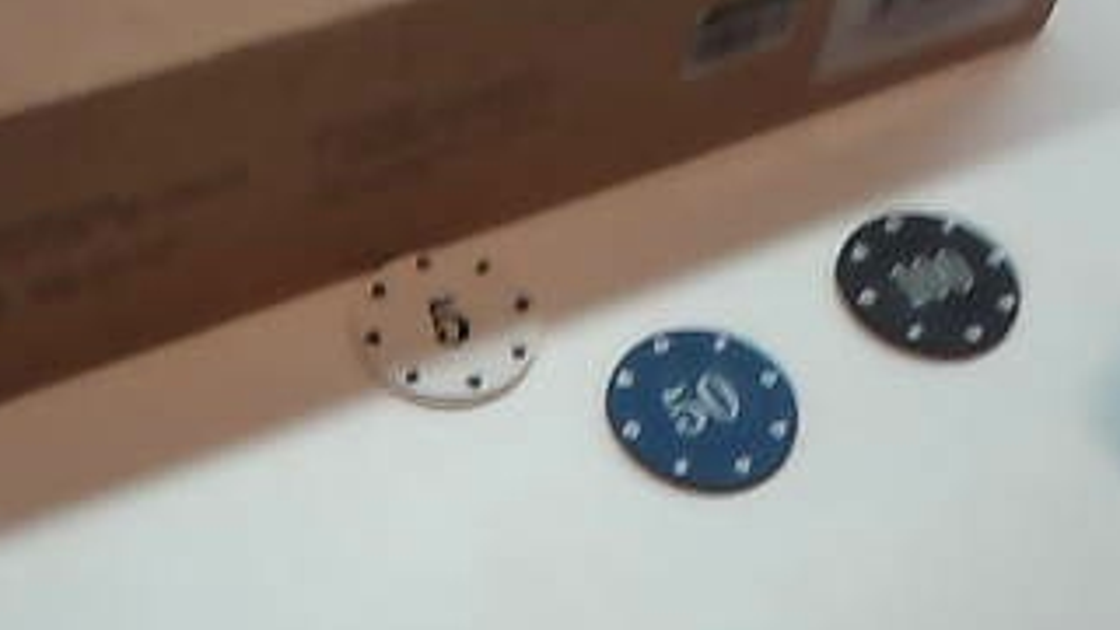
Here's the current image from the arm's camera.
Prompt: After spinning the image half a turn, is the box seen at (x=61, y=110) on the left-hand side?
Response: No.

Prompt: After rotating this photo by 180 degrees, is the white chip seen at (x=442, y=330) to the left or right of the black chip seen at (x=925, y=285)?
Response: Right.

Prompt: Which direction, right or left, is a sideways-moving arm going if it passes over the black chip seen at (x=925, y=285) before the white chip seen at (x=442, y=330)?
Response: Left.

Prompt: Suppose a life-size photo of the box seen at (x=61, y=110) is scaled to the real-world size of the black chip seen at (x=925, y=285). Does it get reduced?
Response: Yes.

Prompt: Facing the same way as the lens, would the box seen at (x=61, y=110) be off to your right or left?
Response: Left.

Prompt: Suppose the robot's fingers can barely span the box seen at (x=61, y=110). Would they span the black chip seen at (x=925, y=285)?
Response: Yes.

